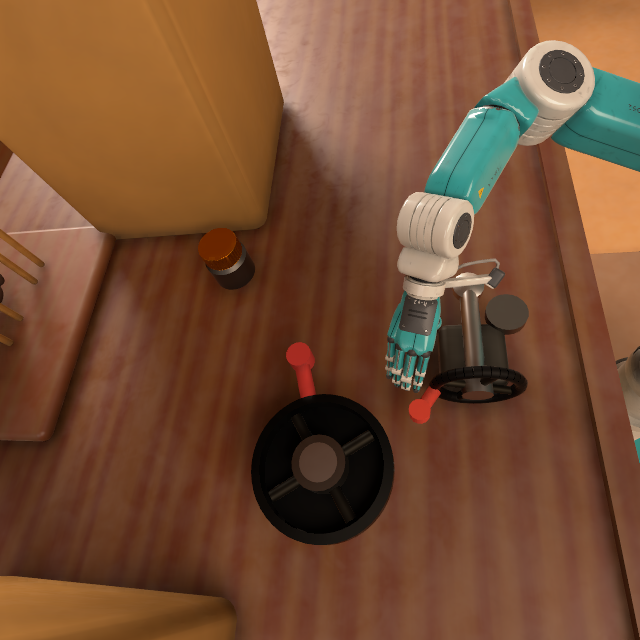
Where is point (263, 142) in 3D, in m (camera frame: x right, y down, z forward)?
(-0.108, -0.338, 0.865)

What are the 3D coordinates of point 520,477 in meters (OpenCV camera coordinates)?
(0.263, 0.207, 0.595)

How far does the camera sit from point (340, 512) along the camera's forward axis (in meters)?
0.55

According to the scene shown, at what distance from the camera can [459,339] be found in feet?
2.08

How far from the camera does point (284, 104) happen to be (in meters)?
1.03

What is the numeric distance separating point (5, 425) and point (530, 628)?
2.688 feet

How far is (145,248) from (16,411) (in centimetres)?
36.9

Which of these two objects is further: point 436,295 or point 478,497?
point 478,497

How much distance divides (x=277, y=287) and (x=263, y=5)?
90.3 cm

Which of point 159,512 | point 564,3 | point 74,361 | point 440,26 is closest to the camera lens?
point 159,512

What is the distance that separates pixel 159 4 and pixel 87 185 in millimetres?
373

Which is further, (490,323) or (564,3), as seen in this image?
(564,3)

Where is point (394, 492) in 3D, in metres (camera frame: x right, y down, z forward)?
(0.101, 0.235, 0.617)

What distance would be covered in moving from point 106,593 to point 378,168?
0.80 m

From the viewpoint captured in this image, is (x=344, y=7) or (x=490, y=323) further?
(x=344, y=7)

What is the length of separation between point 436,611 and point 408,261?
42.3cm

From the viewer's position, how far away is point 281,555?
0.61 metres

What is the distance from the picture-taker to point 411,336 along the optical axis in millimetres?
485

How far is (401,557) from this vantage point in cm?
58.1

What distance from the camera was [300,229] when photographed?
0.85m

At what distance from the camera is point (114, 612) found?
15.92 inches

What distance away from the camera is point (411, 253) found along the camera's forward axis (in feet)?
1.54

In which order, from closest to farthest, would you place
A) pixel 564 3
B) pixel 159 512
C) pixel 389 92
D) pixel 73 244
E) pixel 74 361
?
pixel 159 512 < pixel 74 361 < pixel 73 244 < pixel 389 92 < pixel 564 3
